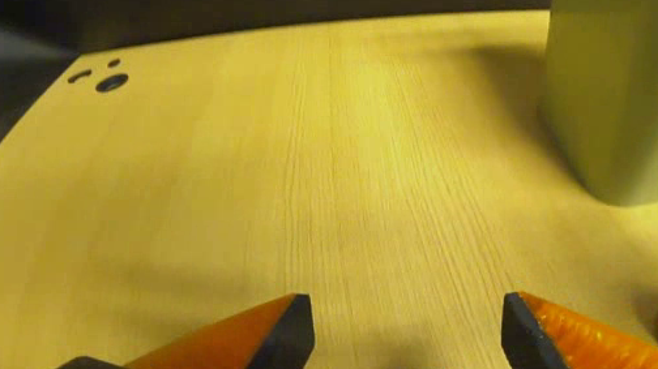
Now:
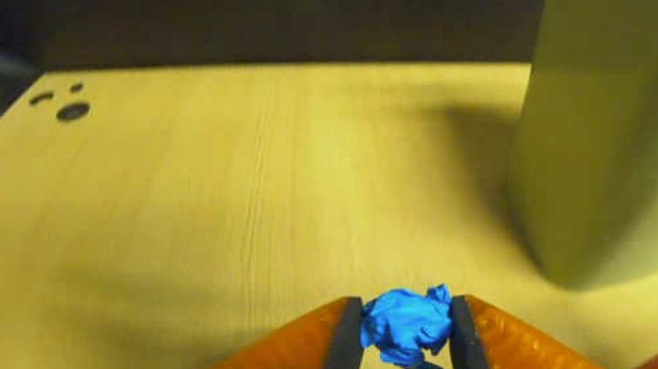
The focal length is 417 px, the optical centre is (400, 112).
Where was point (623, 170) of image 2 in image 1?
[650, 60]
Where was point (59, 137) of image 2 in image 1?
[96, 109]
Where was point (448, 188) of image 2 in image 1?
[485, 118]
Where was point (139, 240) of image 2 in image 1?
[180, 184]
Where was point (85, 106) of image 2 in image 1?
[123, 77]
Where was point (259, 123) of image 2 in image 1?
[295, 73]
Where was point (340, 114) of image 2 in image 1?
[373, 60]
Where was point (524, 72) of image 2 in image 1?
[545, 14]
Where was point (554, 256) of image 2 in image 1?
[594, 170]
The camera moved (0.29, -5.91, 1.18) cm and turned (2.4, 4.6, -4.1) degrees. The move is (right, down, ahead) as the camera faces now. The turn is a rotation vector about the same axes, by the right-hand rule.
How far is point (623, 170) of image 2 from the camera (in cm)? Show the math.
In image 1: (650, 60)
Lens distortion: too large to triangulate
Depth ≈ 23.6 cm
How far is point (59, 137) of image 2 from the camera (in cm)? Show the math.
In image 1: (96, 109)
Lens distortion: too large to triangulate
Depth ≈ 40.7 cm
